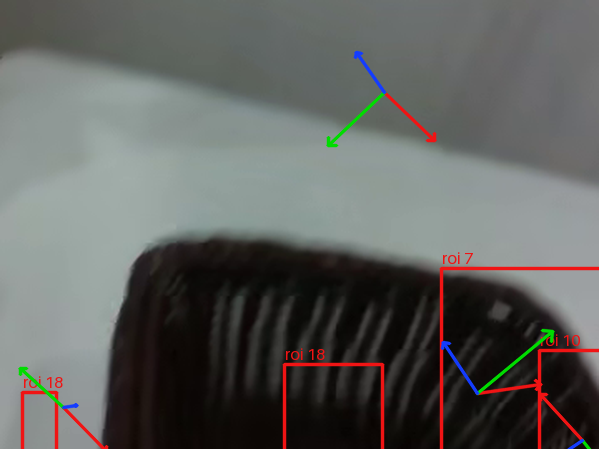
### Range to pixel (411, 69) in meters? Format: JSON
{"estimate_m": 1.65}

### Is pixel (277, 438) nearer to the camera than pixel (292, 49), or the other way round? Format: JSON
{"estimate": "pixel (277, 438)"}

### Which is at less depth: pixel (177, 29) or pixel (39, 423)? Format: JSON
{"estimate": "pixel (39, 423)"}

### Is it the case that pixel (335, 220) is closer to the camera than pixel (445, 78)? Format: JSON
{"estimate": true}

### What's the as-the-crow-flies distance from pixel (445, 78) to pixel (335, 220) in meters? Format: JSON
{"estimate_m": 1.08}

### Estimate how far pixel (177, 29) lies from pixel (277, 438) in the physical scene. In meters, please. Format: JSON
{"estimate_m": 1.22}

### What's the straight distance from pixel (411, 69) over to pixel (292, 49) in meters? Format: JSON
{"estimate_m": 0.20}

